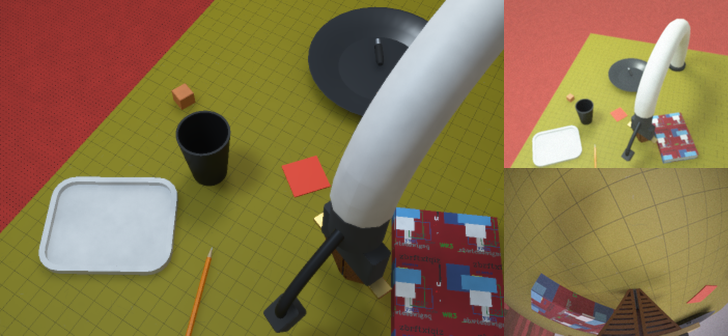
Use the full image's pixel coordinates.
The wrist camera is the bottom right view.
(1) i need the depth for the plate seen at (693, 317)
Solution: 7.5 inches
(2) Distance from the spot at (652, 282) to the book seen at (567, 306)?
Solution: 4.0 inches
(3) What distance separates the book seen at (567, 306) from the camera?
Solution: 4.0 inches
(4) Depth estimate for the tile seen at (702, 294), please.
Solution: 5.1 inches
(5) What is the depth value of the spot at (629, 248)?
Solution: 3.1 inches
